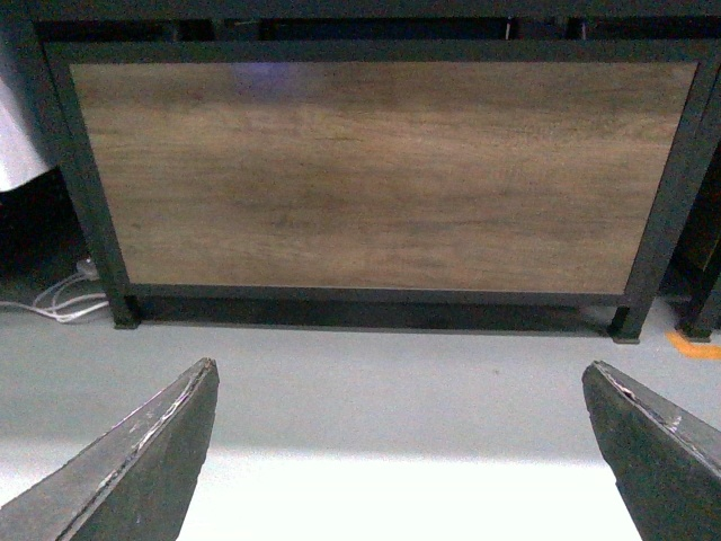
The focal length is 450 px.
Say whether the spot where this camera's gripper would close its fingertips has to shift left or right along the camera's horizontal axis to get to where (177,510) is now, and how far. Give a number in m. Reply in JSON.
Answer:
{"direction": "left", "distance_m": 0.042}

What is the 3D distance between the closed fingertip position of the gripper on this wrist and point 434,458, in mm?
642

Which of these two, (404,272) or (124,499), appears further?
(404,272)

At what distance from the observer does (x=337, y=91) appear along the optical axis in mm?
661

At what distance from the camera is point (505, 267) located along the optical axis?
0.804m

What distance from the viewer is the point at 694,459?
0.070 metres

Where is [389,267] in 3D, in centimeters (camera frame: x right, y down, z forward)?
(5.3, -1.5, 81.6)

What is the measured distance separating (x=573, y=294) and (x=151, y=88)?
0.794 m

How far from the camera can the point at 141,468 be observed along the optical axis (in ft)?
0.232

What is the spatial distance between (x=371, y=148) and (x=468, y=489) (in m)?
0.525

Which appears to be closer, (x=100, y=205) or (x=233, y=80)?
(x=233, y=80)

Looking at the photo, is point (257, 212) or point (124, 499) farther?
point (257, 212)

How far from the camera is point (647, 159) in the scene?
0.696 m

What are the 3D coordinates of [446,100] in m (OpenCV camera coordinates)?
(0.128, -0.258, 0.660)

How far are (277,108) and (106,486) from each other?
2.237ft

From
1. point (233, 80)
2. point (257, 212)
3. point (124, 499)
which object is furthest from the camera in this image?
point (257, 212)

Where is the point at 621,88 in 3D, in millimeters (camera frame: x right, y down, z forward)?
(380, -272, 646)

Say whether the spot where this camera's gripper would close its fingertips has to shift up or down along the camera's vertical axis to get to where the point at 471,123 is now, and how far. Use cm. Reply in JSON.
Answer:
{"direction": "up", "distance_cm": 25.3}

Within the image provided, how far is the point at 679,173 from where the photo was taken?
0.703m

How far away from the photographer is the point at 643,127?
0.673 meters

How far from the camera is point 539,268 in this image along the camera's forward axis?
80.3 cm

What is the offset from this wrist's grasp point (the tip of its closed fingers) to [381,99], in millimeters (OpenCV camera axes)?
(24, -284, 564)

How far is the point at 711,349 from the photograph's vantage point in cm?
86.4

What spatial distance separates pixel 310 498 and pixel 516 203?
21.85 inches

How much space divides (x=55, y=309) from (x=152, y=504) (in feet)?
3.786

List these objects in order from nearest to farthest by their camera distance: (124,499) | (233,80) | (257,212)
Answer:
(124,499), (233,80), (257,212)

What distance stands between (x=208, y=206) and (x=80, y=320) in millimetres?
461
